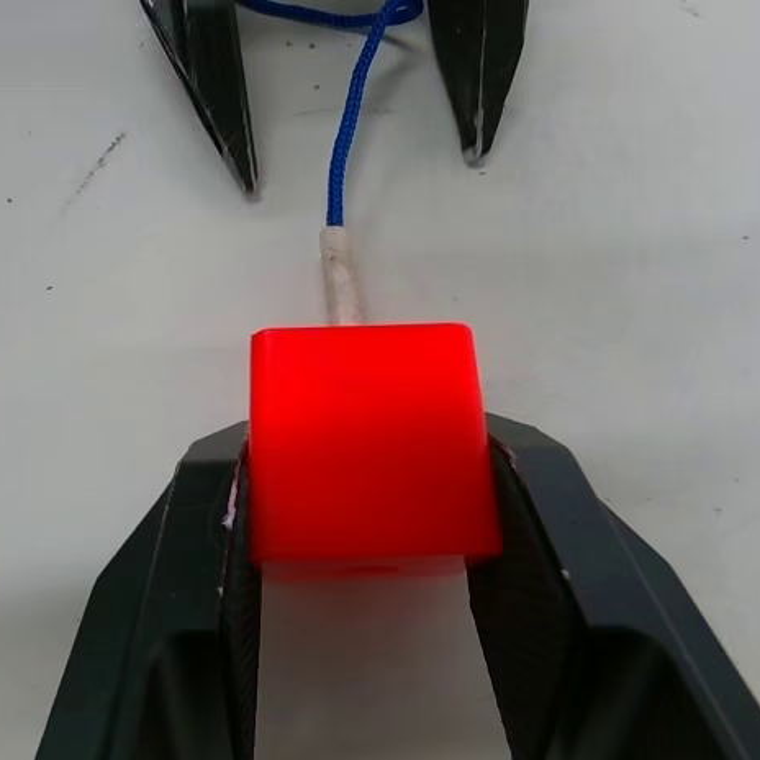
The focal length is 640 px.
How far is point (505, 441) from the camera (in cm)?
7.9
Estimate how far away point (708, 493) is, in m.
0.102
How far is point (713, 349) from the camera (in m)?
0.112
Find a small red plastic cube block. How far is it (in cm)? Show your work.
Pixel: (370, 482)
Edge pixels: (250, 453), (487, 445)
Size in pixels = sqrt((487 - 250)^2 + (453 - 445)^2) = 237 px
Physical size ≈ 2.8 cm
Distance from the camera = focal length * physical size / size in pixels = 640 * 2.8 / 237 = 7.6 cm
